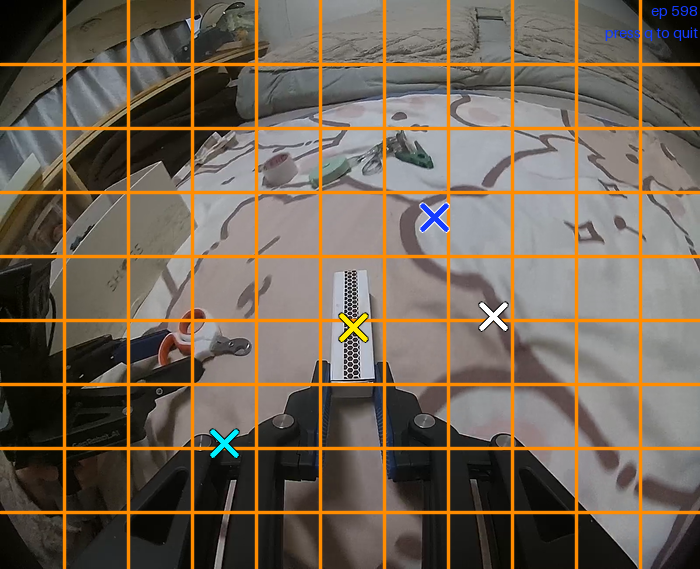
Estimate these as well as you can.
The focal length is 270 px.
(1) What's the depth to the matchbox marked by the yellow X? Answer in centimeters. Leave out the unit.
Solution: 12.5
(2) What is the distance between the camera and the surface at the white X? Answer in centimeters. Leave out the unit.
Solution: 12.7
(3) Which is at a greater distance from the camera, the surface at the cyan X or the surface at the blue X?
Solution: surface at the blue X
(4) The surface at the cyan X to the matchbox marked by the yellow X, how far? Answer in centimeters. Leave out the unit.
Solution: 7.6
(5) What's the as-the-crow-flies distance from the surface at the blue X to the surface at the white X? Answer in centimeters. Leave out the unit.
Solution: 9.2
